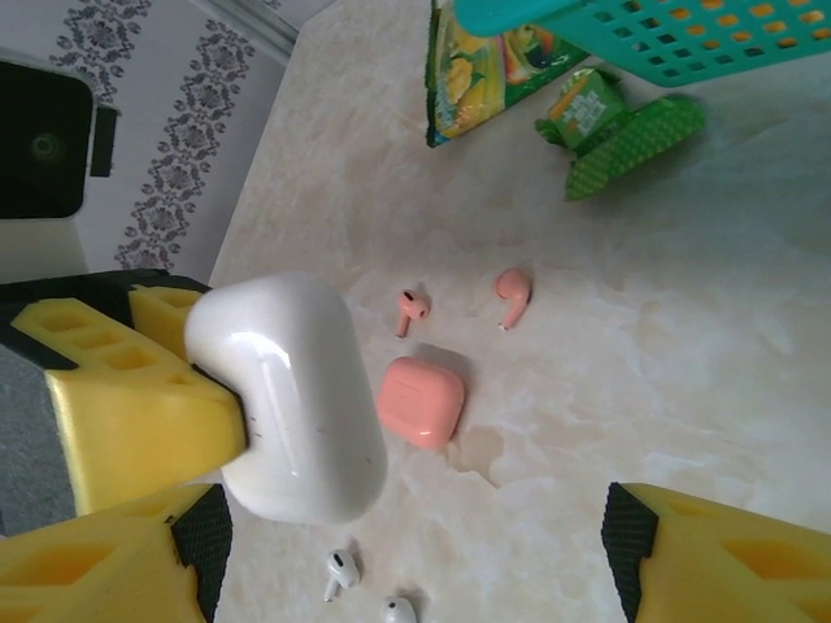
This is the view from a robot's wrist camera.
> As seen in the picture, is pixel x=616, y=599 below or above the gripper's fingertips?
In the picture, pixel x=616, y=599 is below the gripper's fingertips.
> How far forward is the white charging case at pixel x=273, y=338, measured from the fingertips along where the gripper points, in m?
Estimated 0.023 metres.
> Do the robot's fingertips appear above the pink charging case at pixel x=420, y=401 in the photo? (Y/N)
N.
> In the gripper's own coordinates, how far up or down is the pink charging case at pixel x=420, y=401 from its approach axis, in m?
The up/down offset of the pink charging case at pixel x=420, y=401 from the tool axis, in the gripper's frame, is 0.089 metres down.
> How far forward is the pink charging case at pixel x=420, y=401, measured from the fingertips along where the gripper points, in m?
Estimated 0.161 metres.
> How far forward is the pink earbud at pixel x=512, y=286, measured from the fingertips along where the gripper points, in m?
Estimated 0.177 metres.
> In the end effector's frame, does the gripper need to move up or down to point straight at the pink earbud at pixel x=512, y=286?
To aim directly at the pink earbud at pixel x=512, y=286, the end effector must shift, in its own frame, down.
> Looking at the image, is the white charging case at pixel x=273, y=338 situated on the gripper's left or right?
It's left for the white charging case at pixel x=273, y=338.
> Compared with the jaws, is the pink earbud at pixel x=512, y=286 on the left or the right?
right
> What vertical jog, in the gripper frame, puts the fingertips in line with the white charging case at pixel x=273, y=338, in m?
In the gripper's own frame, the vertical correction needed to align with the white charging case at pixel x=273, y=338 is 0.023 metres up.
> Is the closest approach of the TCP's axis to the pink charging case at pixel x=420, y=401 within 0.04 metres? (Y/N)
N.
